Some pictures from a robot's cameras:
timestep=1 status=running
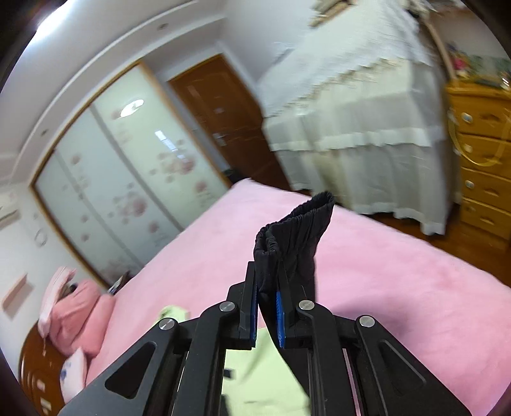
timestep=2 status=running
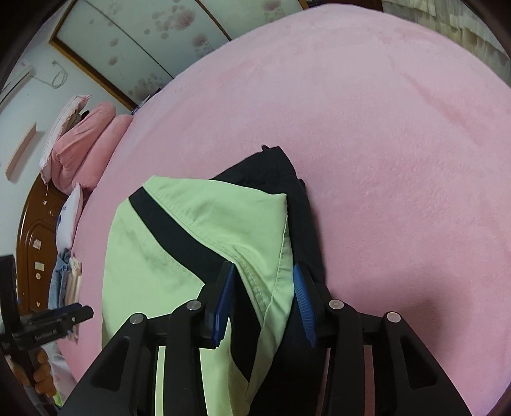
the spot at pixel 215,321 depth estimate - 69 millimetres.
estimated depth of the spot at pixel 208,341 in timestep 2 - 63 millimetres.
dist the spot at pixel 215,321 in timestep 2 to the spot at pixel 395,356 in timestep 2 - 70 millimetres.
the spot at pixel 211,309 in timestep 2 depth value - 73 millimetres.
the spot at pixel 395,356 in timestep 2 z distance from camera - 42 millimetres.
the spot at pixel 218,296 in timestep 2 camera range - 82 millimetres.
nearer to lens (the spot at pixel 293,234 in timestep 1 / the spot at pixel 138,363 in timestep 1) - The spot at pixel 138,363 in timestep 1.
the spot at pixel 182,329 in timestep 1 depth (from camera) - 70 millimetres.
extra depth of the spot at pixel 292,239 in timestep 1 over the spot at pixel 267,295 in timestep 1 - 30 millimetres.
